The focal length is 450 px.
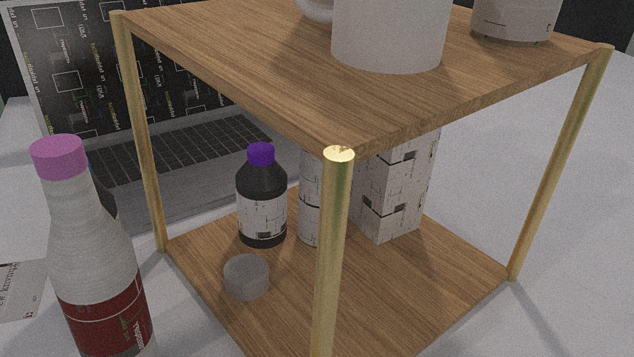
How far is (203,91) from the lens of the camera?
31.08 inches

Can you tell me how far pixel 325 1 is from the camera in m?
0.38

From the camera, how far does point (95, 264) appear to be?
0.32 m

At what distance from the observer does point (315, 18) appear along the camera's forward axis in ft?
1.08

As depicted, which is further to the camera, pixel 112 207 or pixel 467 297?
pixel 467 297

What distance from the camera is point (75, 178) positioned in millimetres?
291

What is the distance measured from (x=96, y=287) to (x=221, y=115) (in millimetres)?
519

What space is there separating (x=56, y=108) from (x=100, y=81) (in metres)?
0.07

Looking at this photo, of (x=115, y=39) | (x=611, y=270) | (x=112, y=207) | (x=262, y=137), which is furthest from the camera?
(x=262, y=137)

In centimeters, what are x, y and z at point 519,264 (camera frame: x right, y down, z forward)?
(22.7, 9.6, 50.9)

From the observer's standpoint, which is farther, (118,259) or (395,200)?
(395,200)

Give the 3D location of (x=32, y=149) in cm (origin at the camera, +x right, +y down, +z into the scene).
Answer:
(-17.6, -1.8, 28.1)

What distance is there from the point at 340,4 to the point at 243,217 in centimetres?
28.9

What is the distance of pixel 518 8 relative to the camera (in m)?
0.34

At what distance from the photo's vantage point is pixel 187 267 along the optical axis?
1.656ft

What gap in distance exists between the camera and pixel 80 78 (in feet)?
2.24

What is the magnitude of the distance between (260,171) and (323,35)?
17.8 centimetres
